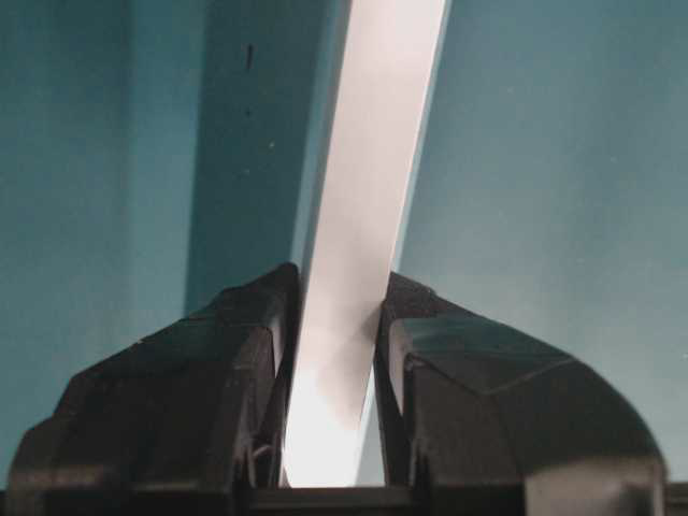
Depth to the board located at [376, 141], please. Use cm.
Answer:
I'd say 11.9 cm.
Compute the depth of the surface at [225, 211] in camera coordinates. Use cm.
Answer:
20.5 cm or so.
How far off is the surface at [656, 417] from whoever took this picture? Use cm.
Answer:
The camera is 23.0 cm from the surface at [656, 417].
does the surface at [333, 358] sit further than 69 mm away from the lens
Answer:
yes
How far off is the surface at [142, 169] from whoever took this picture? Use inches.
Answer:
Roughly 7.9 in from the viewpoint.
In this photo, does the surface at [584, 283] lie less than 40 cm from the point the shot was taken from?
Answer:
yes
